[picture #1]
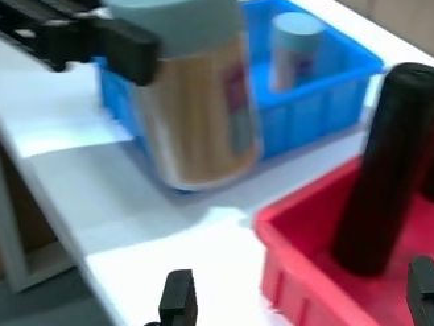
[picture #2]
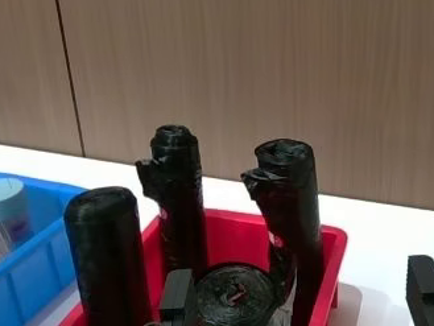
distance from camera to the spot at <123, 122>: 740mm
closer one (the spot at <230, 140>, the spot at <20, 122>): the spot at <230, 140>
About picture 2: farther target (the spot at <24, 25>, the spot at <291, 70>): the spot at <24, 25>
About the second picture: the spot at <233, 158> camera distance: 691mm
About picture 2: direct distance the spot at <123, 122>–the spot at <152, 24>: 153mm
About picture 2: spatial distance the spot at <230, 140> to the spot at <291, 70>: 131mm
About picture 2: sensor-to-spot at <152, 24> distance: 653mm
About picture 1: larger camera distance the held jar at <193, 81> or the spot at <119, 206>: the spot at <119, 206>
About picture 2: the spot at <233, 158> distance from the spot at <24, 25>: 340mm
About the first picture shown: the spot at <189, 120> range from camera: 197mm
